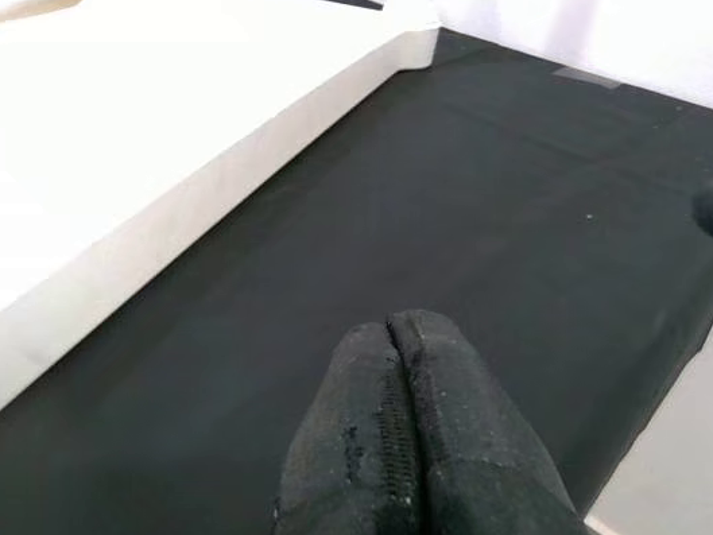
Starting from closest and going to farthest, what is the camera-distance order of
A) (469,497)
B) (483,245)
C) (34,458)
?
1. (469,497)
2. (34,458)
3. (483,245)

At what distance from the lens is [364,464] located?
0.204 feet

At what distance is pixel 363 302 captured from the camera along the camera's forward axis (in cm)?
30.0

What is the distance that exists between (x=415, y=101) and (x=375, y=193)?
0.511 ft

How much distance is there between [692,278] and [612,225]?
60 mm

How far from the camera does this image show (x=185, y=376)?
0.841 feet

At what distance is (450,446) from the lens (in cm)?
6.4

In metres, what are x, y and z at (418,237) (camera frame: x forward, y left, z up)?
(0.345, -0.039, 0.018)

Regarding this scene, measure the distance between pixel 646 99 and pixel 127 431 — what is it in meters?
0.542

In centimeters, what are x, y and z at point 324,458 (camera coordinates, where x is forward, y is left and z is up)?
(6.4, 0.4, -2.2)

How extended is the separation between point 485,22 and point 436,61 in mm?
106

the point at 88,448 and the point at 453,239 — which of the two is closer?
the point at 88,448

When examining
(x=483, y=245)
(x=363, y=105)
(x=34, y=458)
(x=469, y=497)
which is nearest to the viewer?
(x=469, y=497)

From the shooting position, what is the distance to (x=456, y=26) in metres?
0.650

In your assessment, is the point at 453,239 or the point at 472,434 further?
the point at 453,239

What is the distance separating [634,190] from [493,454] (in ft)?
1.293

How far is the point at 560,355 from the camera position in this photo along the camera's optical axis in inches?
11.16

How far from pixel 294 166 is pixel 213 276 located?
124mm

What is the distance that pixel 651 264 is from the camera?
0.339m

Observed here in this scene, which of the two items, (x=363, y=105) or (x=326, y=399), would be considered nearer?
(x=326, y=399)

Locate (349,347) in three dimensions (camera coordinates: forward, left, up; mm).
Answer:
(87, 1, -13)

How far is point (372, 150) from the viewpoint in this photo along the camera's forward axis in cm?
41.8

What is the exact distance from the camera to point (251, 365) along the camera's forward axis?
263 mm
